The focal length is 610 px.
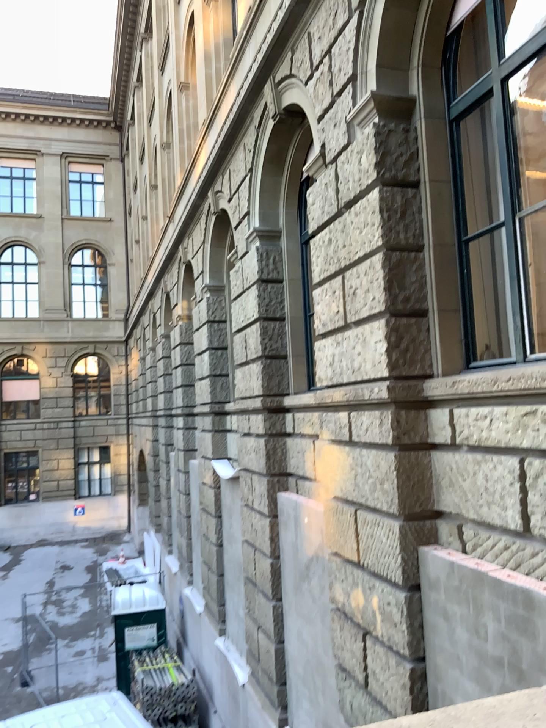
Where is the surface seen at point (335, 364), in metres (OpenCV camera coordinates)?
(0.52, 0.07, 4.98)

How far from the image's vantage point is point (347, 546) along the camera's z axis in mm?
4930

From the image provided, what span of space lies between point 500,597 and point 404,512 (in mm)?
1125

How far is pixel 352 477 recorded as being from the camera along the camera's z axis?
4918 mm

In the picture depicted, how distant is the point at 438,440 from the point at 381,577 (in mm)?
1217

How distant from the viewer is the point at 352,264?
4.89 meters

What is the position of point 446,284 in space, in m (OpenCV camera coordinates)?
(1.35, -0.55, 4.68)

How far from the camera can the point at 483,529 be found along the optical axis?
12.9 ft

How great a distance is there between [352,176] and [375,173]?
0.24 m

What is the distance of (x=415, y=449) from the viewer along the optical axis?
4539 millimetres

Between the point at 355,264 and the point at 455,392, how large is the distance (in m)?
1.32

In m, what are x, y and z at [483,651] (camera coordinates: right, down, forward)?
(1.27, 1.78, 3.65)

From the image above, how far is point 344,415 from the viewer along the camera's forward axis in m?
4.93

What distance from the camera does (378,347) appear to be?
4781 mm

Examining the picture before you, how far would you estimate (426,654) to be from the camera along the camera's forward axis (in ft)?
14.3

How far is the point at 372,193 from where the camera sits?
478 cm
